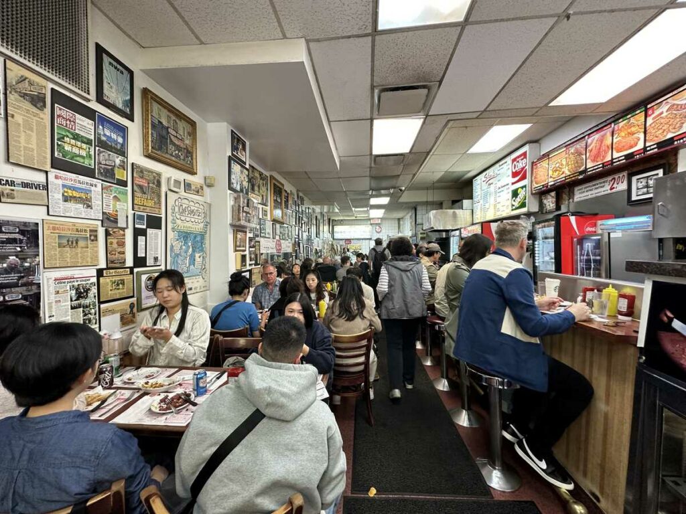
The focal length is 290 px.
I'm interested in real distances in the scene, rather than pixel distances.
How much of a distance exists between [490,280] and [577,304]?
555mm

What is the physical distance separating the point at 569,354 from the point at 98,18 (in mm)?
3983

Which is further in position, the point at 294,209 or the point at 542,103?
the point at 294,209

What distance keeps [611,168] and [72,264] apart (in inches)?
207

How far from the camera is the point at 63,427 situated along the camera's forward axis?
0.89m

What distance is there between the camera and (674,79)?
9.48ft

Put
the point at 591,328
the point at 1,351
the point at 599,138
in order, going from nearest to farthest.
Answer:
the point at 1,351 → the point at 591,328 → the point at 599,138

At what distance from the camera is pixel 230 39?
2.21 m

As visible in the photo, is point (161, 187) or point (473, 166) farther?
point (473, 166)

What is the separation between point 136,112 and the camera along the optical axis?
2.30 metres

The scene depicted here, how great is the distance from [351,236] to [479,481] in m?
15.7

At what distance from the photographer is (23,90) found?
152 centimetres

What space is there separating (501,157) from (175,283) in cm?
598

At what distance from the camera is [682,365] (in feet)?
3.90

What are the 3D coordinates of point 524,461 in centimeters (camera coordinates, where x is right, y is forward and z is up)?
(132, 214, -149)

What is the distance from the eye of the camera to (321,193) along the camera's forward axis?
7820 mm

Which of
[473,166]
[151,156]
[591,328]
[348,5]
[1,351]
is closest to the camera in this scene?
[1,351]

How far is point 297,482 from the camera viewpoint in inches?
36.9

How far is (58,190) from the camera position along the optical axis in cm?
170

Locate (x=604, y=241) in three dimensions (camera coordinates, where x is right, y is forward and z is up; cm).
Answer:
(272, 306, 16)

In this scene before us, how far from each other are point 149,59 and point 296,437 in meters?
2.88

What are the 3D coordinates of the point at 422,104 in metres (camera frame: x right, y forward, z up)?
(0.90, 3.32, 1.72)

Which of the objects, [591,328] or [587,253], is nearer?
[591,328]
